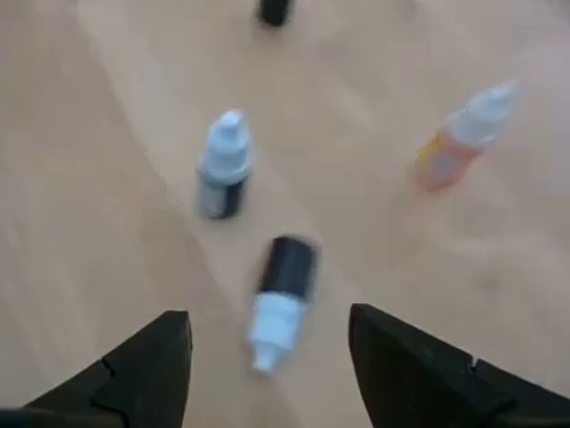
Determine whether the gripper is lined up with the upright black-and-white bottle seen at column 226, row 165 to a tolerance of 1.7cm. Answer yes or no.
No
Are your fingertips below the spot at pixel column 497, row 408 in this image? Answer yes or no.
No
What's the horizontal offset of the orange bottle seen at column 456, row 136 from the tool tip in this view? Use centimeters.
7.9cm to the right
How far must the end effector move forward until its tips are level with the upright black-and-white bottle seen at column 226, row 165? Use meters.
Roughly 0.058m
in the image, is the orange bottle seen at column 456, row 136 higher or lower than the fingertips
Higher
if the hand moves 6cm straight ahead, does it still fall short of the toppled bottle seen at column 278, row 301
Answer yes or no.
No
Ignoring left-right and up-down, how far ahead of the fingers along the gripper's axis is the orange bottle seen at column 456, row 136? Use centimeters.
Roughly 8.3cm
